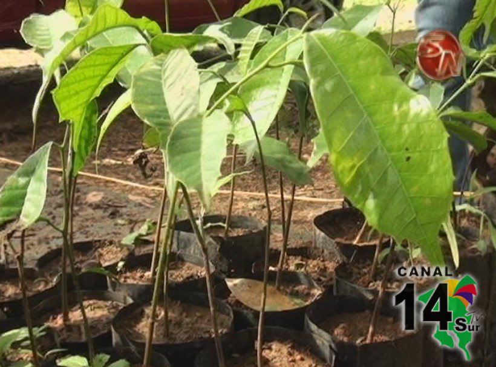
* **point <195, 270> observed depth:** 1.56 meters
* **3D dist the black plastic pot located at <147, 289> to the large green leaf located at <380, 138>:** 0.66 meters
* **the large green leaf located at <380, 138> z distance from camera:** 0.88 meters
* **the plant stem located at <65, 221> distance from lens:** 1.20 meters
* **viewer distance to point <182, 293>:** 1.45 meters
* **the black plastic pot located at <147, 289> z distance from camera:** 1.47 meters
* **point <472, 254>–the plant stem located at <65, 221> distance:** 0.51 meters
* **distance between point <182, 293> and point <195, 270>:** 0.11 meters
